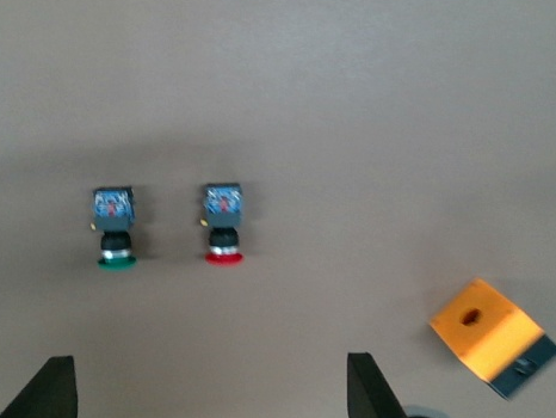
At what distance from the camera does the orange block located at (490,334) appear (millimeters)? 441 mm
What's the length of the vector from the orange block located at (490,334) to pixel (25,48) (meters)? 0.507 m
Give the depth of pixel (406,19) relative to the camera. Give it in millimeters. 433 mm
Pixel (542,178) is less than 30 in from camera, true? Yes
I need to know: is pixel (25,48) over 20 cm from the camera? Yes
